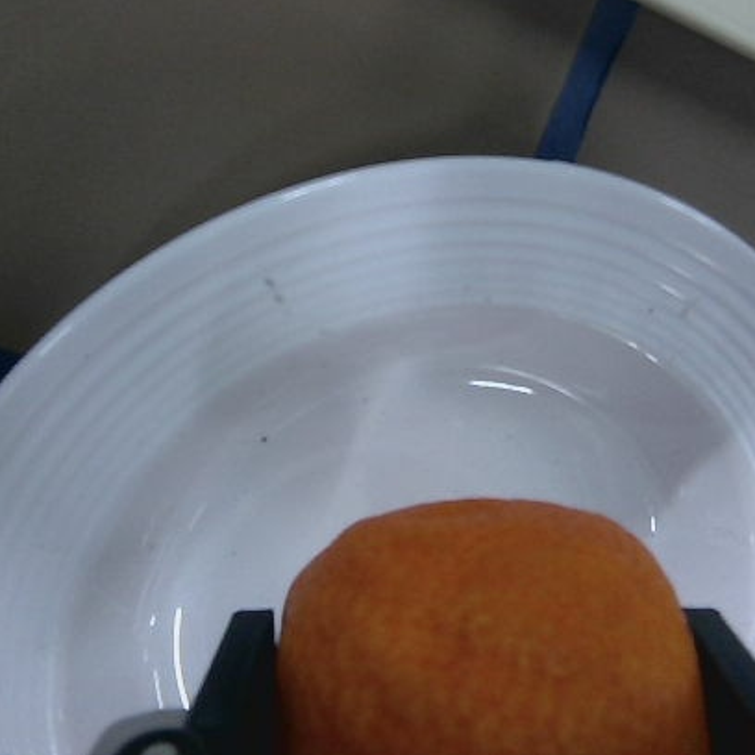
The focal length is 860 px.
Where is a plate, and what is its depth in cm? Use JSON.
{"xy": [396, 334], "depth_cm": 17.5}
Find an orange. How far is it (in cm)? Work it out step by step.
Location: (470, 639)
Opposite edges: (280, 641), (691, 641)
Apparent span = 691 − 280 = 411 px
Physical span ≈ 6.5 cm
Distance = focal length × physical span ÷ apparent span = 860 × 6.5 ÷ 411 = 13.6 cm
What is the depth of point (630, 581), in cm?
13.6
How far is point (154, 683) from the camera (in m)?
0.190
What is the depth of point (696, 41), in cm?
19.8
